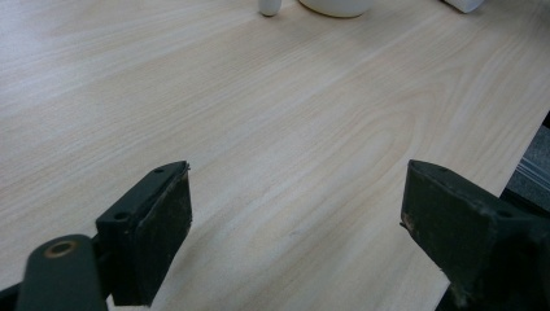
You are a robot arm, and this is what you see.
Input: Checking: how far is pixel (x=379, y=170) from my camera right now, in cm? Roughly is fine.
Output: 15
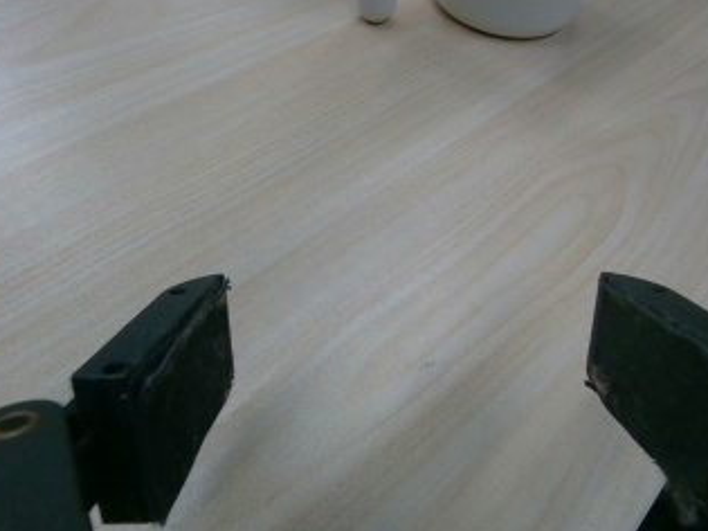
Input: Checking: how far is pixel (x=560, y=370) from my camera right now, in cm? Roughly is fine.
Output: 13
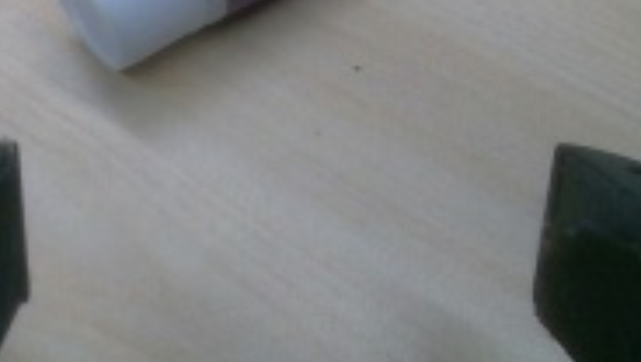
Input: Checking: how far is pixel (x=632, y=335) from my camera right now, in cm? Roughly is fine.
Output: 8
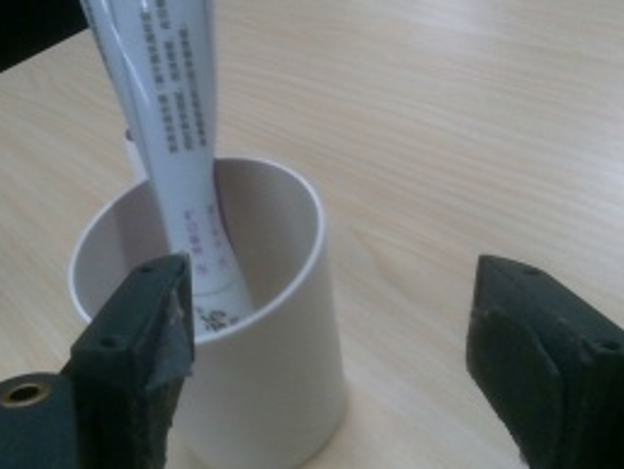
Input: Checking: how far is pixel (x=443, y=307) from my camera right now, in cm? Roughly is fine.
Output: 24
